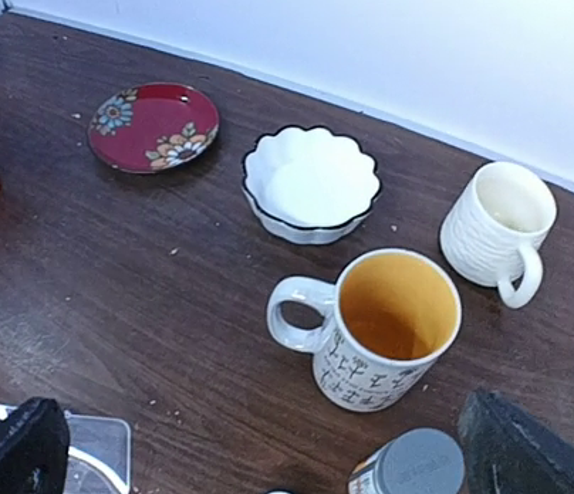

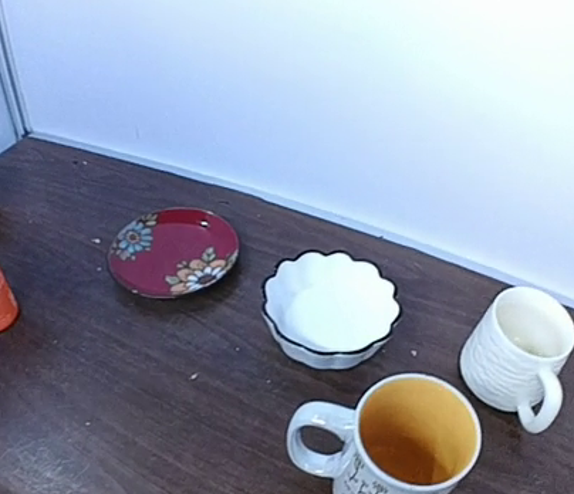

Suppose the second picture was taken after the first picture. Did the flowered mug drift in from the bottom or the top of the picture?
the top
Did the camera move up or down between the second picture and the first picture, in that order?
down
